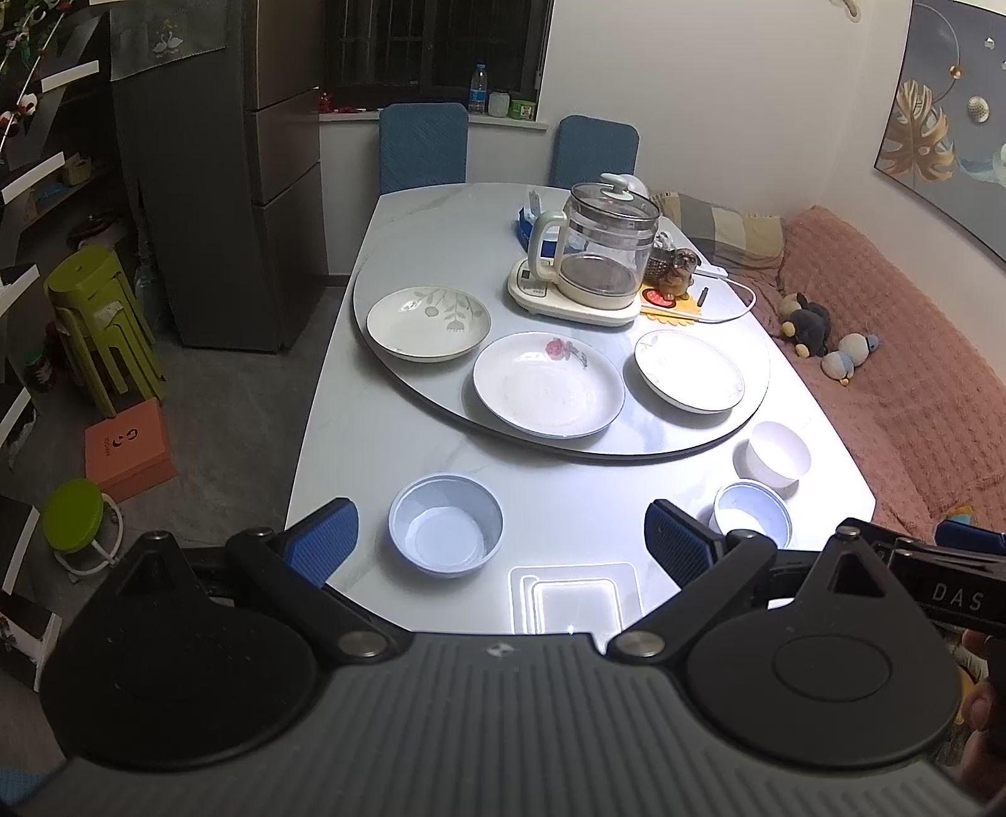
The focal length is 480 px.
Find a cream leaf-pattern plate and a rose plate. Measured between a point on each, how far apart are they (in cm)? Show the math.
Cream leaf-pattern plate: pixel (428, 322), depth ≈ 77.6 cm
Rose plate: pixel (547, 384), depth ≈ 65.6 cm
Offset in the image plane ≈ 21.4 cm
Depth offset = 77.6 - 65.6 = 12.0 cm
Total distance = √(offset in the image plane² + depth offset²) = √(21.4² + 12.0²) = 24.5 cm
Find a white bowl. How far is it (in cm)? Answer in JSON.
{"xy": [778, 454], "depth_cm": 65.3}
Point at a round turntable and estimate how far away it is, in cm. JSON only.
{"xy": [441, 227], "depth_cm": 108.9}
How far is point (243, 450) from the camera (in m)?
1.489
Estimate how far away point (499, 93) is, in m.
1.732
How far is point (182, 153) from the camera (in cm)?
121.9
